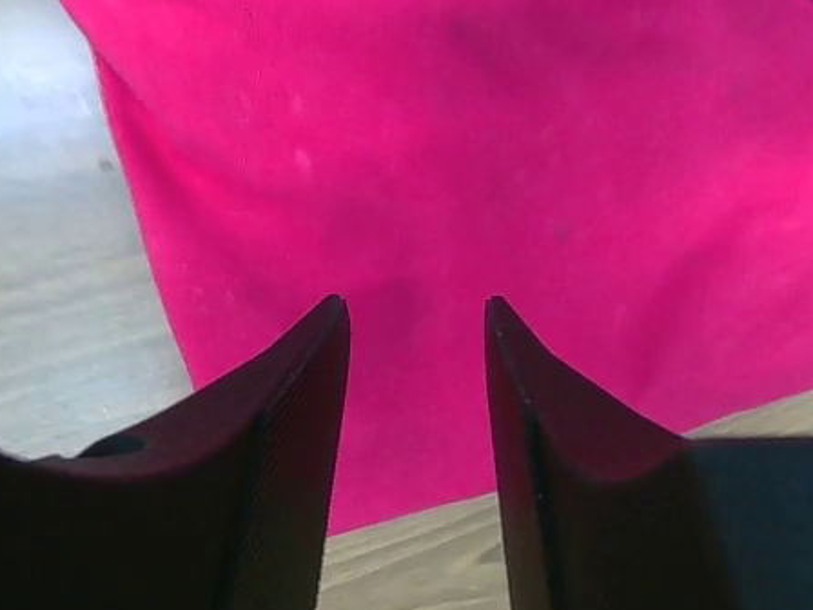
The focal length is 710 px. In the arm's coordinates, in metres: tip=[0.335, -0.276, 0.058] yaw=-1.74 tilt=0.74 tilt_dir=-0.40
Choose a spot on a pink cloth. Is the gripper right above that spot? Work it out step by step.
Pink cloth: at (443, 44)
Spot straight below the gripper: (386, 256)
Error right in the picture ≈ 0.016 m
Error up in the picture ≈ 0.056 m
Picture right, in the arm's axes = (cos(yaw), sin(yaw)) = (cos(-1.74), sin(-1.74)) = (-0.168, -0.986)
Picture up, in the arm's axes = (-sin(yaw), cos(yaw)) = (0.986, -0.168)
Move = error right × picture right + error up × picture up = 0.016 × (-0.168, -0.986) + 0.056 × (0.986, -0.168) = (0.053, -0.025) m
Target = tip + move = (0.335, -0.276) + (0.053, -0.025) = (0.388, -0.301) m
Length of the move = √(0.053² + (-0.025)²) = 0.059 m
Lined up (within 0.02 m)? 0.059 ≥ 0.02, so no
